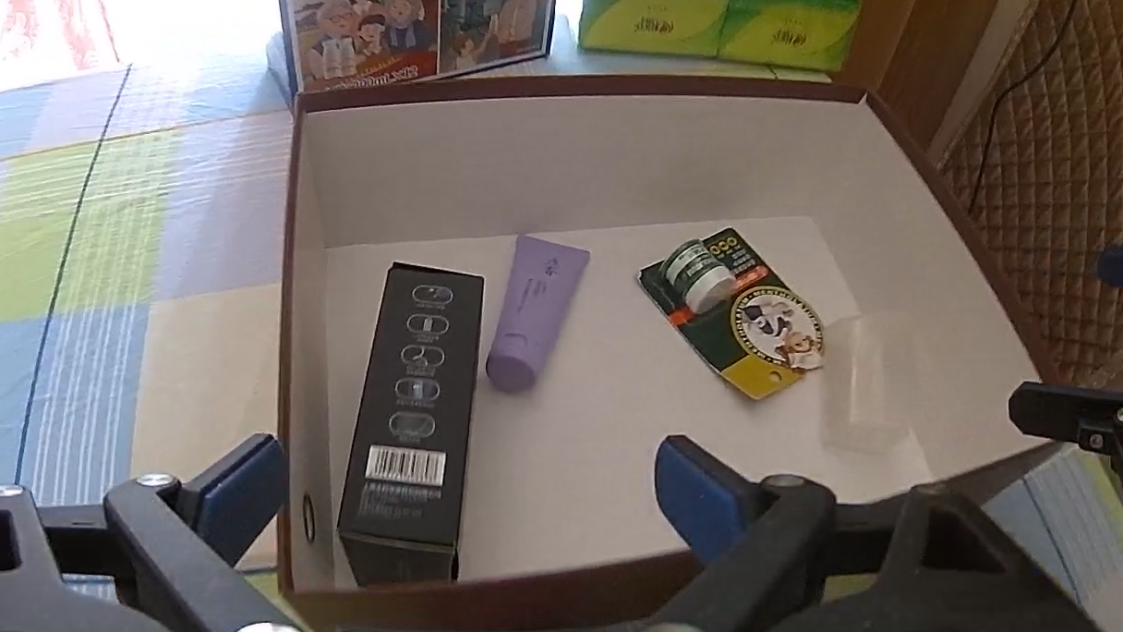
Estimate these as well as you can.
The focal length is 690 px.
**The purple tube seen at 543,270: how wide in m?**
about 0.034 m

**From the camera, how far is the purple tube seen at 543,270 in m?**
about 0.401 m

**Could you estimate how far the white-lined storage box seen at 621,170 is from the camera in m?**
about 0.399 m

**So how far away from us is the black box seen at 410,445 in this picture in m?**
about 0.253 m

